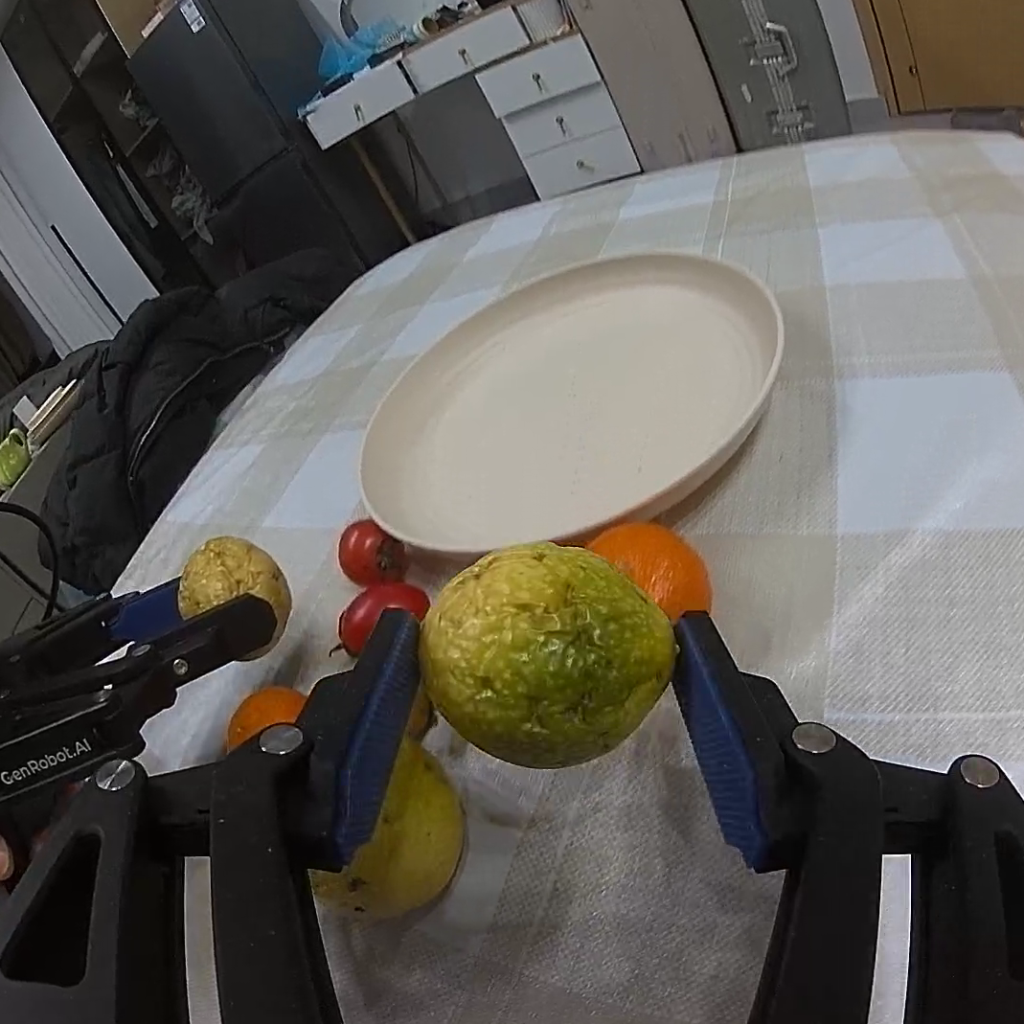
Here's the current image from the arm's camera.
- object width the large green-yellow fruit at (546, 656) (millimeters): 44
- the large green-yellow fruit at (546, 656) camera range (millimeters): 96
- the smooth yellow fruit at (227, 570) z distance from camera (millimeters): 166
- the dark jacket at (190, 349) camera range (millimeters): 697
